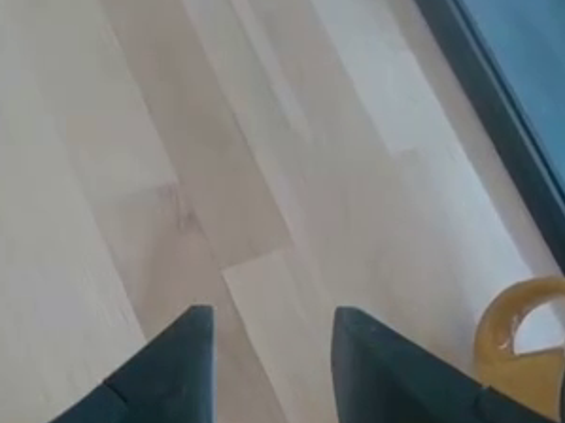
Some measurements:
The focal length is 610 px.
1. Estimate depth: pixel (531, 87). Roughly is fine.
234 cm
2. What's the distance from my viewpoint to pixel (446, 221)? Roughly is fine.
38 cm
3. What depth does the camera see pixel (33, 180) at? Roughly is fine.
25 cm
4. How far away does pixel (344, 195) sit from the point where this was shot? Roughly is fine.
34 cm
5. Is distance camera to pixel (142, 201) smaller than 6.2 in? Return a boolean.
false
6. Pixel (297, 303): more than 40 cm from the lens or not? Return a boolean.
false
